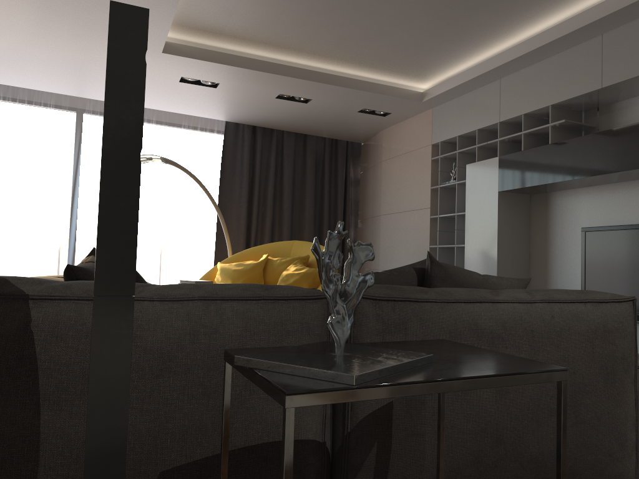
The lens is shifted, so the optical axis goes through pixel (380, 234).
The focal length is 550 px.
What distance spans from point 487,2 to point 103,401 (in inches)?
149

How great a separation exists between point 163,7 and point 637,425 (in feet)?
12.4

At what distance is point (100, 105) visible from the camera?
6.55m

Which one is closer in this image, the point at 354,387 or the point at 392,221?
the point at 354,387

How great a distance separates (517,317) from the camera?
174cm

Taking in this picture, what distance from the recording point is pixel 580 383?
5.77ft

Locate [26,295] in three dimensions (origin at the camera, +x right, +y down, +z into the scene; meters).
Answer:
(-0.87, 0.15, 1.35)

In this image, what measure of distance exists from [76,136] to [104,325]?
6.25 metres

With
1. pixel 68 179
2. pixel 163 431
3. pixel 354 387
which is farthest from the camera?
pixel 68 179

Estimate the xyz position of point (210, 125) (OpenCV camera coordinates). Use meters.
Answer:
(-2.24, -1.44, 7.26)

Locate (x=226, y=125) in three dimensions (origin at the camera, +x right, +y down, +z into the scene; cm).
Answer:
(-195, -139, 702)

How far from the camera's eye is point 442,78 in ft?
18.4

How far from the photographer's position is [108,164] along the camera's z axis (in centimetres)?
107

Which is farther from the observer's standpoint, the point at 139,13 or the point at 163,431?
the point at 163,431

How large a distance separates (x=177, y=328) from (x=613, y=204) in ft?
12.4

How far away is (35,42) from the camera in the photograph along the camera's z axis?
449cm

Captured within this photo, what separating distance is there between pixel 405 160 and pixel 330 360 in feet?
18.4

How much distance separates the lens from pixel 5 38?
443cm

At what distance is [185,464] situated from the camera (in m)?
1.38

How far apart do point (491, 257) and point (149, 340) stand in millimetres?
3961

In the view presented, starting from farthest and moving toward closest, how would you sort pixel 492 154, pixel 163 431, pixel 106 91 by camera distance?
pixel 492 154 → pixel 163 431 → pixel 106 91

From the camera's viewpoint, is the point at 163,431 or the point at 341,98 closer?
the point at 163,431

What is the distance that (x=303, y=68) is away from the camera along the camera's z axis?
522 cm
